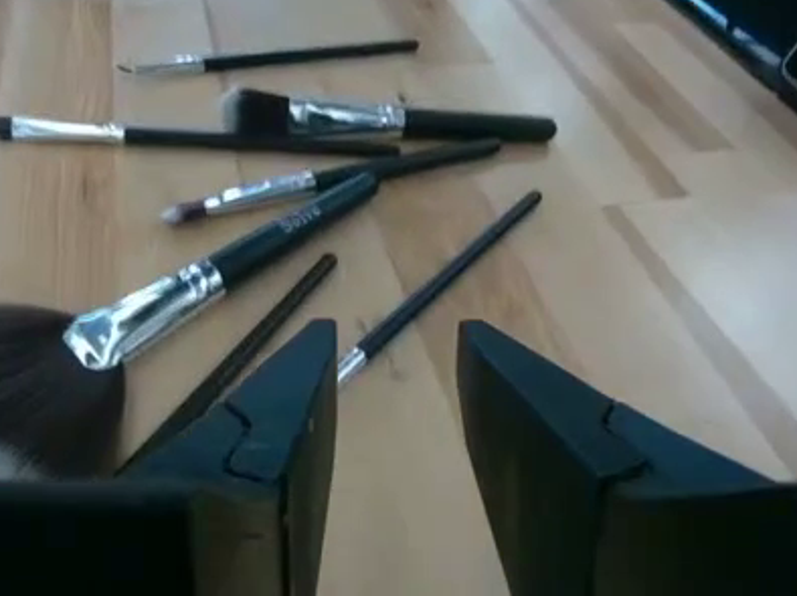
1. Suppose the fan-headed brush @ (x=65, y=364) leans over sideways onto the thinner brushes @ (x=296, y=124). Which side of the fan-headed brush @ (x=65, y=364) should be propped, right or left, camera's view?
right
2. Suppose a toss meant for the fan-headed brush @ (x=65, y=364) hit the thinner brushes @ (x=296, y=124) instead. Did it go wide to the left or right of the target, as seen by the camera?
right
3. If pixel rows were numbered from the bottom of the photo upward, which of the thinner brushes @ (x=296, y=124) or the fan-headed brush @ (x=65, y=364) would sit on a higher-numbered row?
the thinner brushes
